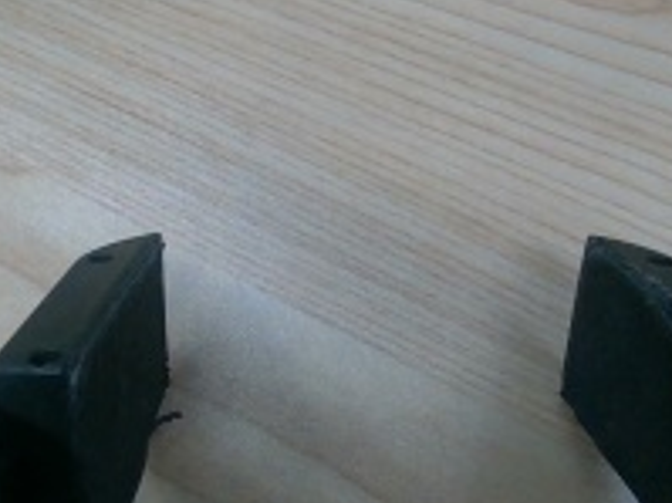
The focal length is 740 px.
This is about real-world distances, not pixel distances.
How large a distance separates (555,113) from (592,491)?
0.217 feet

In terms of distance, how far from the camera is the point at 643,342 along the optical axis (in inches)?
3.11

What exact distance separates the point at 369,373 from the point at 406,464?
0.014 m

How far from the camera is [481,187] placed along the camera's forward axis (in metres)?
0.125

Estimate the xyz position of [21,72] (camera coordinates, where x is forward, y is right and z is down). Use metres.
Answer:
(0.135, -0.059, -0.034)

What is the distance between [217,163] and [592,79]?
0.232 feet

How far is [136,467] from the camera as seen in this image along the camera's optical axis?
0.086 meters

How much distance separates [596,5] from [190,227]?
92mm

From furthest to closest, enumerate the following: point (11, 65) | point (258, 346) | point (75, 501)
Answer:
point (11, 65)
point (258, 346)
point (75, 501)

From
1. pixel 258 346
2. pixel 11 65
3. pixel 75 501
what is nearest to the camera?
pixel 75 501

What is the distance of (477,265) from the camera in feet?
0.386

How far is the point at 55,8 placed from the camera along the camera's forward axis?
143mm

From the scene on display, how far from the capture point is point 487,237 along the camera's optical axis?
0.120 m

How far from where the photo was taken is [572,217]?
12.3 centimetres

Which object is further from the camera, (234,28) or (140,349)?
(234,28)

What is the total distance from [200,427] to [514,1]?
10.3cm

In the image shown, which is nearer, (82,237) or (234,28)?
(82,237)

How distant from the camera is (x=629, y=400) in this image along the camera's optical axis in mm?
81

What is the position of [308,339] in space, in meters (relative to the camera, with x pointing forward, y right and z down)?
(0.110, -0.004, 0.013)

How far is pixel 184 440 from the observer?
10.2cm

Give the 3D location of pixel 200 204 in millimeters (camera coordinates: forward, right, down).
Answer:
(122, -23, -8)

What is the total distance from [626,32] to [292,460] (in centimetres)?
10.4
